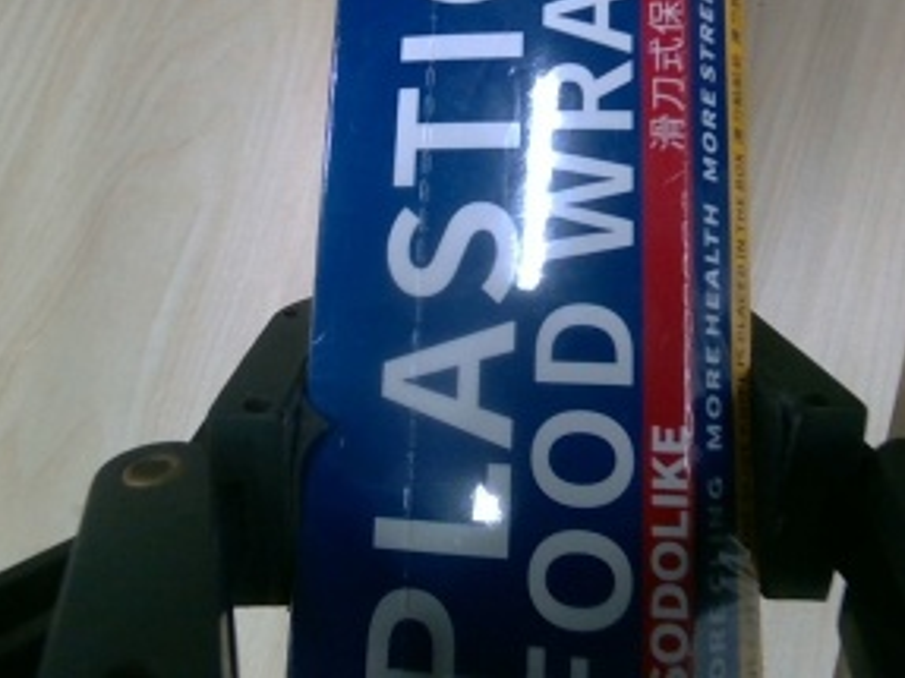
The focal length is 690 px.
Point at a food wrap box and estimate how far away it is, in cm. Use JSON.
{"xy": [521, 543], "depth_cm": 7.5}
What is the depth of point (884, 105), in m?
0.24
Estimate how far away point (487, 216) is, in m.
0.08
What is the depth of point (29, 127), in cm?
21.5
